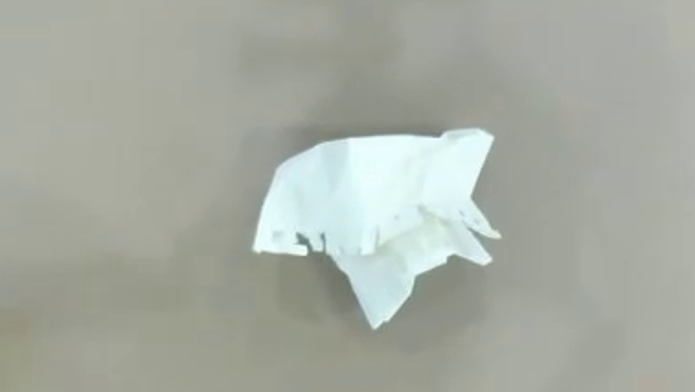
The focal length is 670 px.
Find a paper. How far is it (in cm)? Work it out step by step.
Position in the image: (379, 203)
Edges: (254, 242), (488, 223)
Apparent size = √((488 − 254)² + (242 − 223)²) = 235 px
True size ≈ 8.1 cm
Distance = focal length × true size / apparent size = 670 × 8.1 / 235 = 23.1 cm
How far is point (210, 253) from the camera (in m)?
0.255
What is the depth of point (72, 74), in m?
0.234
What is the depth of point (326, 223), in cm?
22.0
